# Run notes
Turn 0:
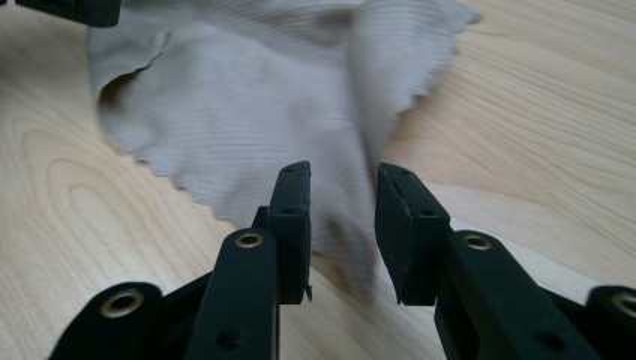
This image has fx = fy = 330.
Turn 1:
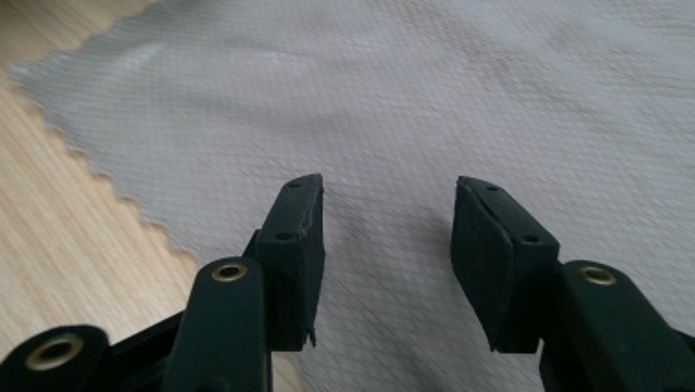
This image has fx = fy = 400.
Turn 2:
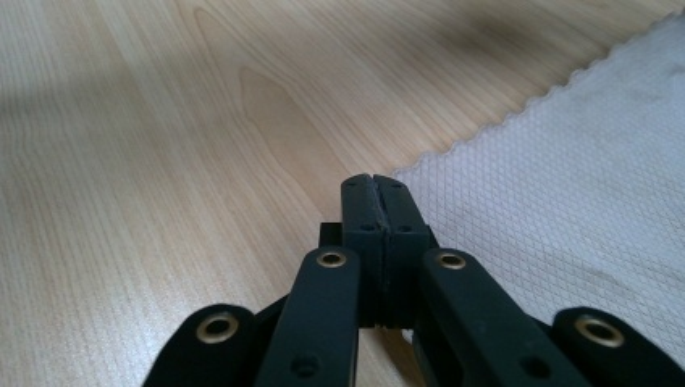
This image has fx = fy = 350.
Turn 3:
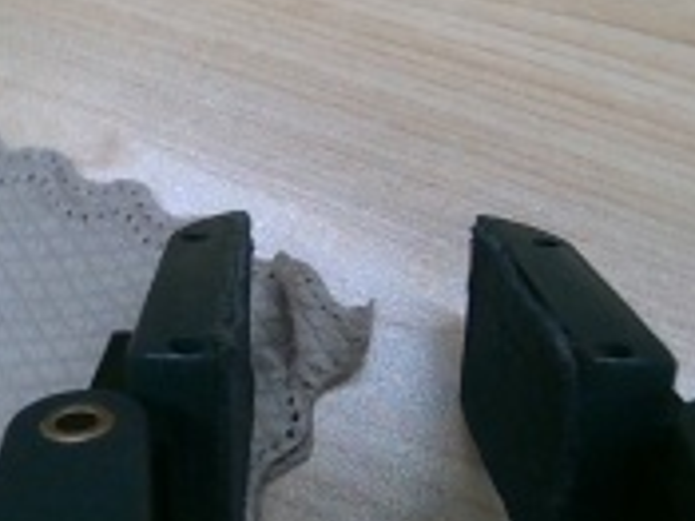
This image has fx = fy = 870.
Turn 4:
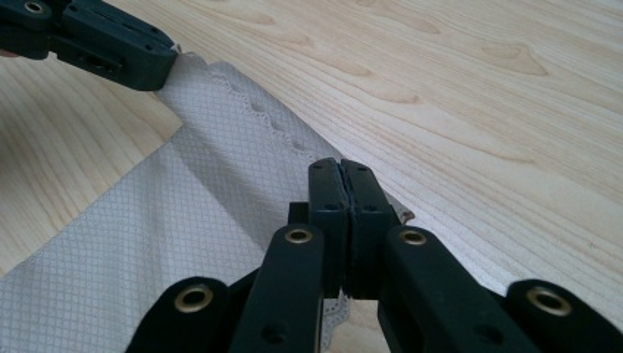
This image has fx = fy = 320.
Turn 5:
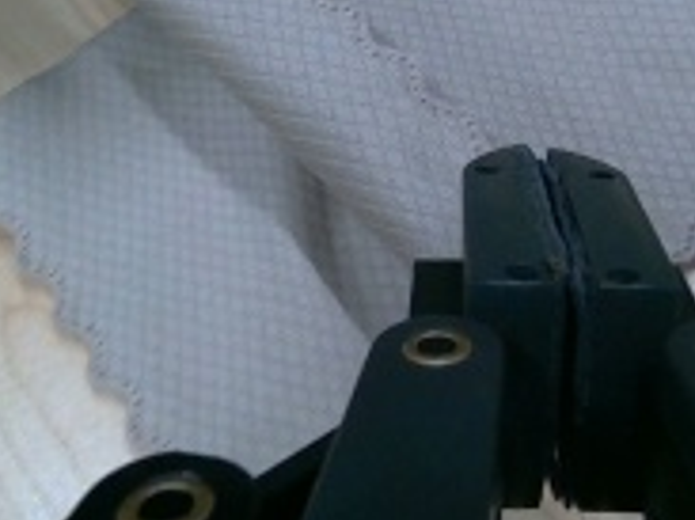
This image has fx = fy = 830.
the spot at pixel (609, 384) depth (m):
0.073
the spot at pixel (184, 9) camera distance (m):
0.138
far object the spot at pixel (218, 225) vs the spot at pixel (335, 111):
spot at pixel (218, 225)
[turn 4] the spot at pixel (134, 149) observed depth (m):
0.179
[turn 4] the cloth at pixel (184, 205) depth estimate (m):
0.158
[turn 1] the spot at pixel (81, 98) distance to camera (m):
0.147
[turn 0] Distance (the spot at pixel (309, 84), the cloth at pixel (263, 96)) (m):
0.026
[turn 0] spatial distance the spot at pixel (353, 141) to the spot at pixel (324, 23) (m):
0.079
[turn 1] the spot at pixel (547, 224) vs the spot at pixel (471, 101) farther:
spot at pixel (471, 101)
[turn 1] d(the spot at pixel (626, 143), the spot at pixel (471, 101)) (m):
0.051
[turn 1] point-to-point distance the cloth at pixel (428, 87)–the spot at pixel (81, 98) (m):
0.127
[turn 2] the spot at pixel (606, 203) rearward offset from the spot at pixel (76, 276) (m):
0.028
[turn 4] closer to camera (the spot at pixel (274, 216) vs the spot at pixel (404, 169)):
spot at pixel (274, 216)
